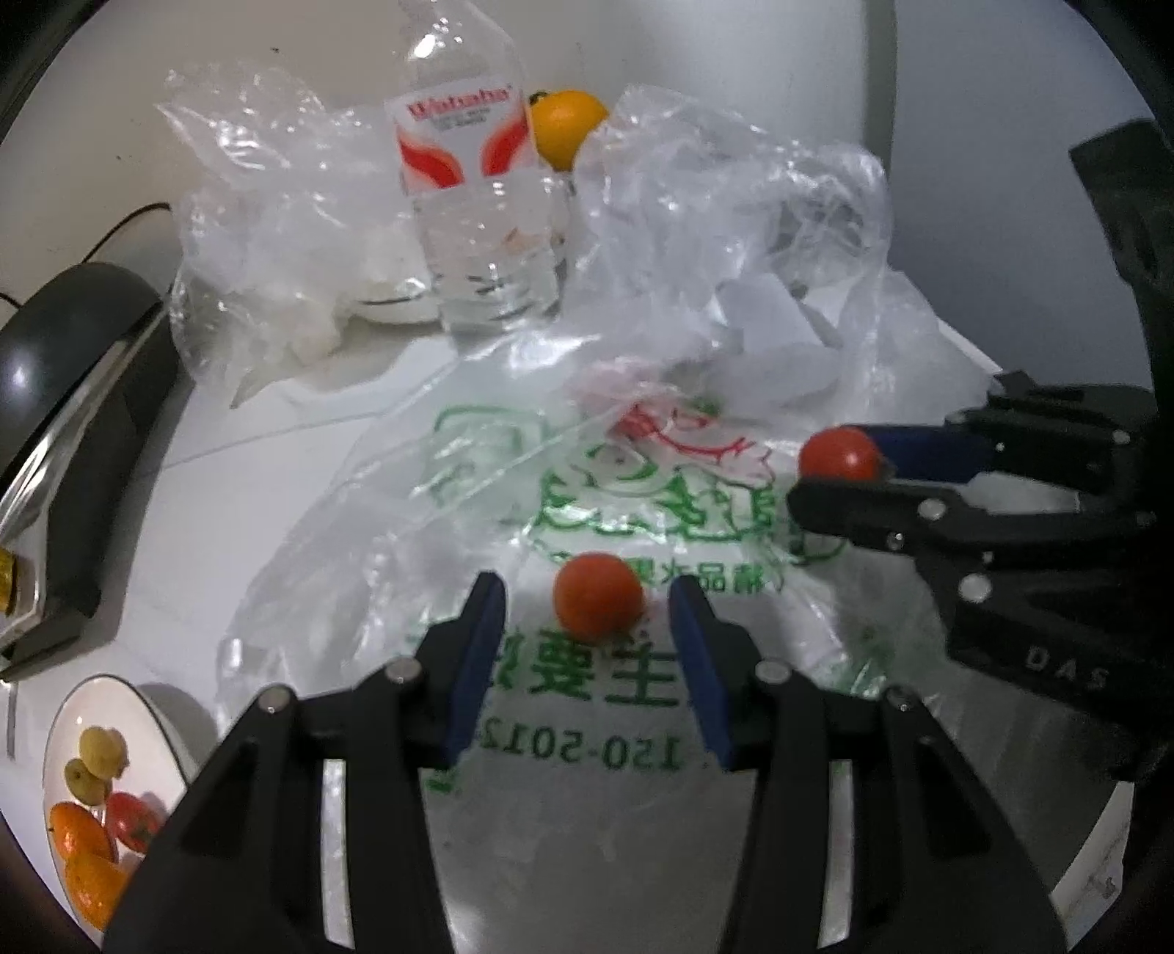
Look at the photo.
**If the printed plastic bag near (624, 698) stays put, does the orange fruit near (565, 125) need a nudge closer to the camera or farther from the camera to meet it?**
closer

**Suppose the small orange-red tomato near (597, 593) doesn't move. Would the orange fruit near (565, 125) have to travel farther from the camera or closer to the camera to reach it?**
closer

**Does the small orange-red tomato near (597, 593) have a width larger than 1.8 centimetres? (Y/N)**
Y

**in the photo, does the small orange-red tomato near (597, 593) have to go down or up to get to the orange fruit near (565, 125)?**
up

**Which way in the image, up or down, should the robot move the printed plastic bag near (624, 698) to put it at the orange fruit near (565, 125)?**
up

